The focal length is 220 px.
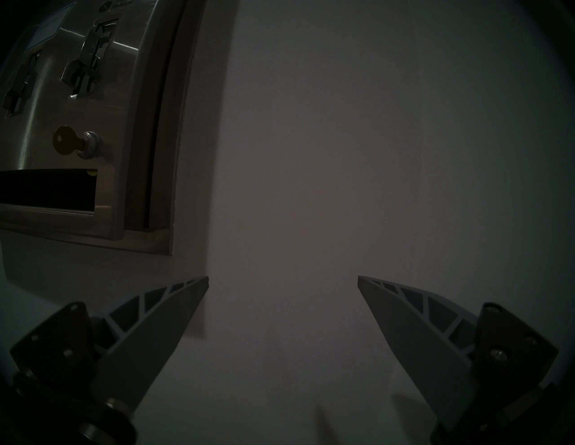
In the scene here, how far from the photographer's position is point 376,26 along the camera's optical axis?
0.696 ft

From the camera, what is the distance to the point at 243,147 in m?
0.211

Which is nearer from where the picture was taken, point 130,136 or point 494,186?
point 130,136

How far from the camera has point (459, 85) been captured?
0.204m

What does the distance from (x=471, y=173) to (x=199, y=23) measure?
0.335 m

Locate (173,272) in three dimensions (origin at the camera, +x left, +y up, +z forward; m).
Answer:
(0.110, -0.052, 0.211)

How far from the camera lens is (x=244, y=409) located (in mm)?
221

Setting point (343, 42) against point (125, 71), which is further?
point (343, 42)

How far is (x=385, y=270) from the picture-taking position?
8.70 inches

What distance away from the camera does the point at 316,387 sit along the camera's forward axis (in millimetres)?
223

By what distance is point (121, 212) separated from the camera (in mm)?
158

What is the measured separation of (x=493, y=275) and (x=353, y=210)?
194 mm

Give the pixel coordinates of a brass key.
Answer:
(65, 143)

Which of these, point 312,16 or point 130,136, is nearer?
point 130,136

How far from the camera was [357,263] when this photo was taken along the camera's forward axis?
0.220 m

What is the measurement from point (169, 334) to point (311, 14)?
0.315 m

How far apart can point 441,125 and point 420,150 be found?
3.7cm

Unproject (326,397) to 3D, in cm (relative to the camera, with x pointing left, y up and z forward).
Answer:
(-4.8, -20.2, 22.4)
